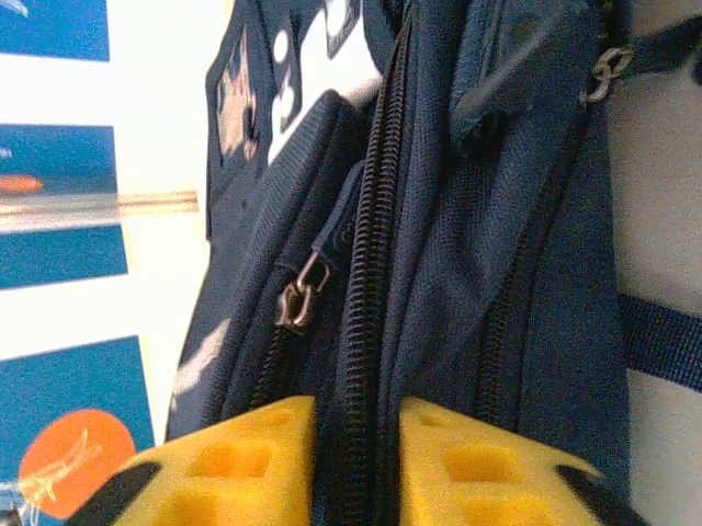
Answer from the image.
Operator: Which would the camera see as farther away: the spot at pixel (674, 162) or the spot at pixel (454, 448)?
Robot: spot at pixel (674, 162)
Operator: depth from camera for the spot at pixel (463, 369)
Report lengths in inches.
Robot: 4.0
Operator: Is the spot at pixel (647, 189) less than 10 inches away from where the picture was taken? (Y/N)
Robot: Y
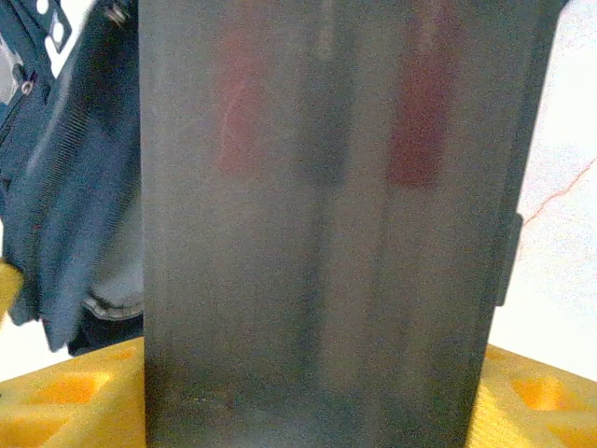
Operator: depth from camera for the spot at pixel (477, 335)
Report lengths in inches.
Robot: 2.7
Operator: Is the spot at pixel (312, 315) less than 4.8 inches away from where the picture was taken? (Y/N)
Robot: Y
